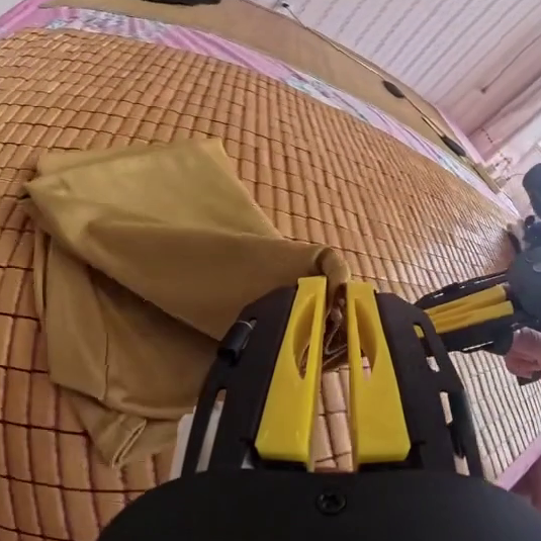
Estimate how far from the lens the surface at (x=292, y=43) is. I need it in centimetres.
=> approx. 85.8 centimetres
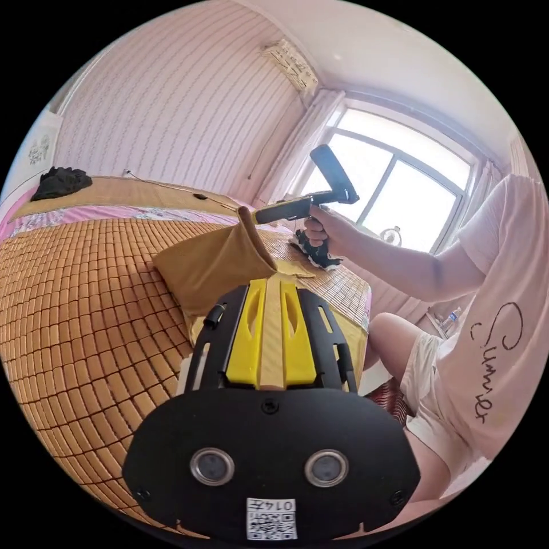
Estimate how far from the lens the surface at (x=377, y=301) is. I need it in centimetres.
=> approx. 165.7 centimetres
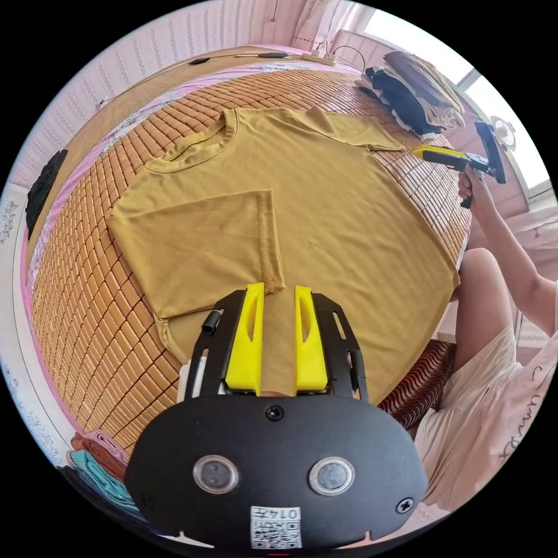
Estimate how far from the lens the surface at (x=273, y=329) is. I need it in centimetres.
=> approx. 19.3 centimetres
